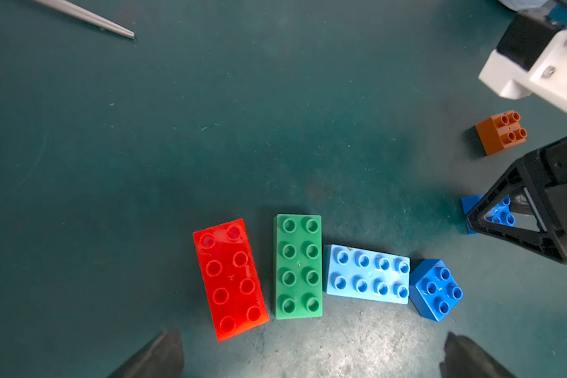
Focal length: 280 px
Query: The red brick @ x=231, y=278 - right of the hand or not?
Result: nope
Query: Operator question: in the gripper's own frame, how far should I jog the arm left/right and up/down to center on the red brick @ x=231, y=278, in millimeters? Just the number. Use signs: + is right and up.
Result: -51, -30
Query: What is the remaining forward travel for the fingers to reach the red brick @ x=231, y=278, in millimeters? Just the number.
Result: 67
